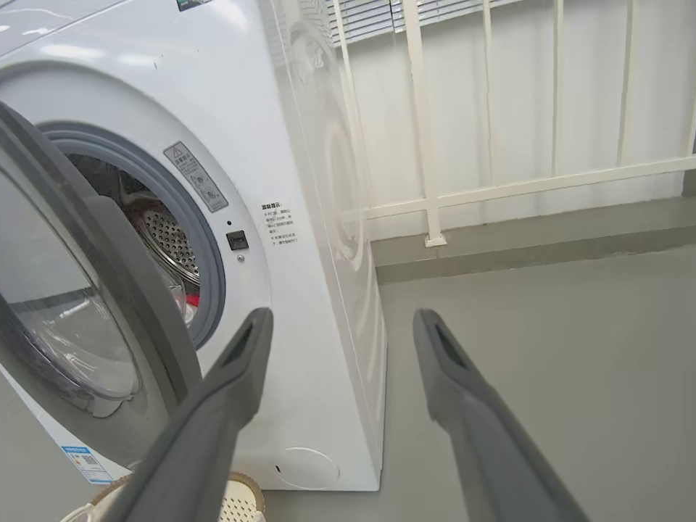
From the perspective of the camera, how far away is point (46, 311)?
0.481 meters

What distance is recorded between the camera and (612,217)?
115.6 centimetres

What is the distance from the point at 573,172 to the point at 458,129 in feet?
1.274

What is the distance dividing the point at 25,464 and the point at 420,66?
55.69 inches

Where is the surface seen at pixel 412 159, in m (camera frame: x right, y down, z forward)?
(0.208, -0.326, 1.172)

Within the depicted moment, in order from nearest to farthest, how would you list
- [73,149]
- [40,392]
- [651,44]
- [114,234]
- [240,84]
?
[114,234]
[240,84]
[73,149]
[40,392]
[651,44]

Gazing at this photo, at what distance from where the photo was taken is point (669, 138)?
3.496 feet

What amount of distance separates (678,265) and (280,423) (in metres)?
1.066

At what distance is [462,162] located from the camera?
1182 mm

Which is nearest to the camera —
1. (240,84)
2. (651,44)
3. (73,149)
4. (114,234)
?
(114,234)

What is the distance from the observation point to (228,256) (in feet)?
1.376

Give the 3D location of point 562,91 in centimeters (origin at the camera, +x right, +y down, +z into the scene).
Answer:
(62.4, -49.2, 105.6)

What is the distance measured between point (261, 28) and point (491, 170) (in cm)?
102.3

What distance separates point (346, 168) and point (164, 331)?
42.3cm

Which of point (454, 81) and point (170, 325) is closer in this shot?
point (170, 325)

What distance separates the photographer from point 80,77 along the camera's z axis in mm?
338

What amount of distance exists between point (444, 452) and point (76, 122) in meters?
0.702

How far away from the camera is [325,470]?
53.9cm

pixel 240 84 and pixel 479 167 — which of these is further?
pixel 479 167

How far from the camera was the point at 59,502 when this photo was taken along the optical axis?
2.192 ft

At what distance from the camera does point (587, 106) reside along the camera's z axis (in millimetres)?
1066

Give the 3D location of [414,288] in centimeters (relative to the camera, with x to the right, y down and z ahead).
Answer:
(20.8, 8.6, 114.9)

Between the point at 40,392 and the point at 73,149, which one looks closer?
the point at 73,149
